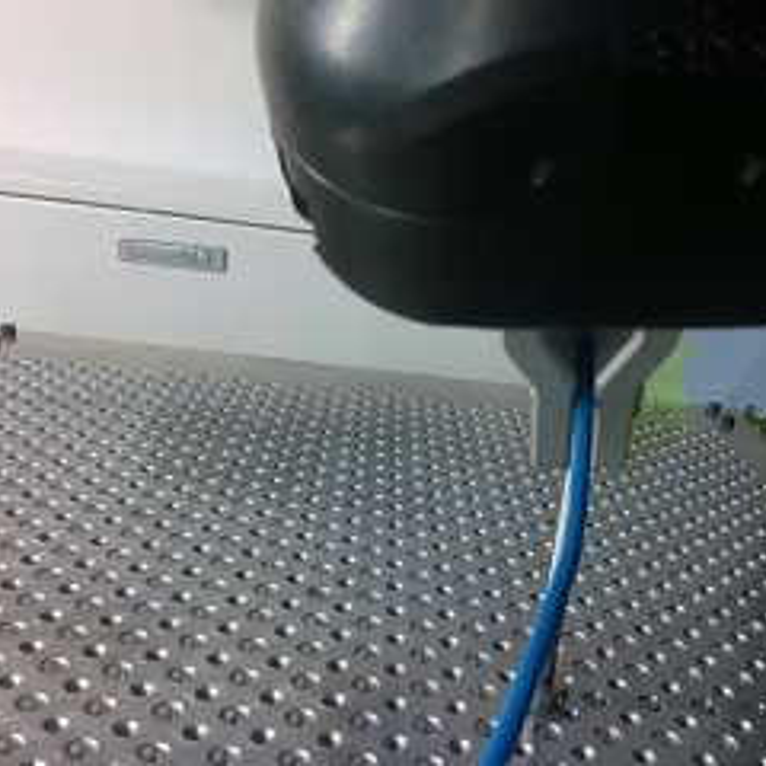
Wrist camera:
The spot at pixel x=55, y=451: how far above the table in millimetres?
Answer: Approximately 0 millimeters
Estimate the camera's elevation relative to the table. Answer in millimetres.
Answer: Approximately 189 millimeters
